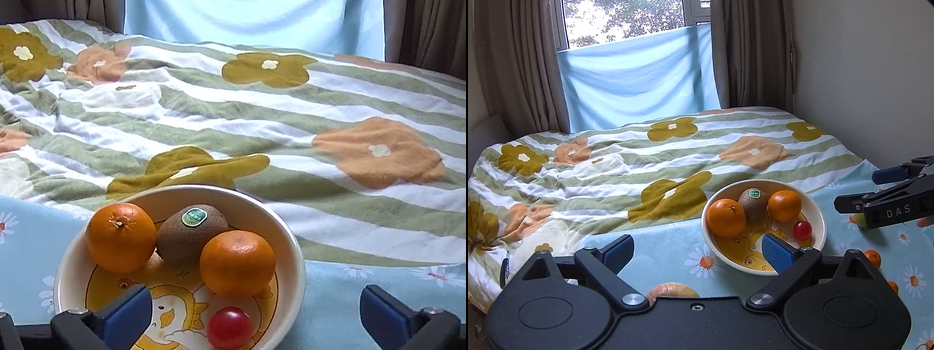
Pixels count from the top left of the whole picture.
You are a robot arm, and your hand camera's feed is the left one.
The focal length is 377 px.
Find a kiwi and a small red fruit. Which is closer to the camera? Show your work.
Kiwi: pixel (191, 227), depth ≈ 30.6 cm
Small red fruit: pixel (230, 328), depth ≈ 24.9 cm
Comparison: 24.9 < 30.6
Closer to the camera: small red fruit
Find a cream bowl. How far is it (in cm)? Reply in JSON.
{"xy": [290, 295], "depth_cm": 27.2}
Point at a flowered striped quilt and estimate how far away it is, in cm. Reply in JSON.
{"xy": [300, 118], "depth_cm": 86.9}
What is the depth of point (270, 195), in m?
0.657
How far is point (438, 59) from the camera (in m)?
1.212
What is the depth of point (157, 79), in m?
1.022
